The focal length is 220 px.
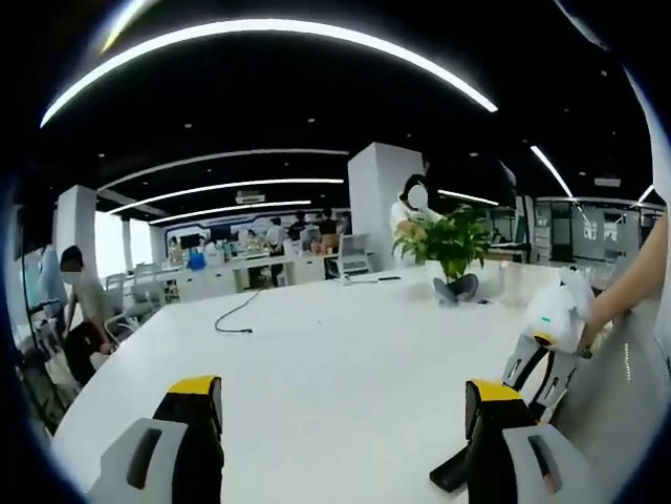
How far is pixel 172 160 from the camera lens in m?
2.294

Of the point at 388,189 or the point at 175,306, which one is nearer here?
the point at 175,306

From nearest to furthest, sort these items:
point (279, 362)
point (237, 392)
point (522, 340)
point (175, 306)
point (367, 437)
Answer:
1. point (522, 340)
2. point (367, 437)
3. point (237, 392)
4. point (279, 362)
5. point (175, 306)

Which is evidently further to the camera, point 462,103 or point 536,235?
point 536,235

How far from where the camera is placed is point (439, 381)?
31.5 cm

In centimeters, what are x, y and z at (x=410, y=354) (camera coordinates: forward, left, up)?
(41.7, -12.9, -17.0)

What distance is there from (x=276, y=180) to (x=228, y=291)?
2953 millimetres

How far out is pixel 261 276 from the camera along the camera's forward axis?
476.1cm

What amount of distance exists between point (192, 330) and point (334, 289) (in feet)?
2.103

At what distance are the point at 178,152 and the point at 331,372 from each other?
3.598 metres

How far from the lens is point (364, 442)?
0.213 m

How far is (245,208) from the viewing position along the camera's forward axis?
4.574 metres

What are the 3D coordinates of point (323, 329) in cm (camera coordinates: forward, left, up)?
(58.1, 6.3, -15.6)

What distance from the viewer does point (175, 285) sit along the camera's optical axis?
7.112 feet

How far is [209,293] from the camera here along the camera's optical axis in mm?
2230

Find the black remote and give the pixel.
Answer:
[453, 473]

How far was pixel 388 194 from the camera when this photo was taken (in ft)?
10.277

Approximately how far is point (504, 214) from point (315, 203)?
17.777 ft
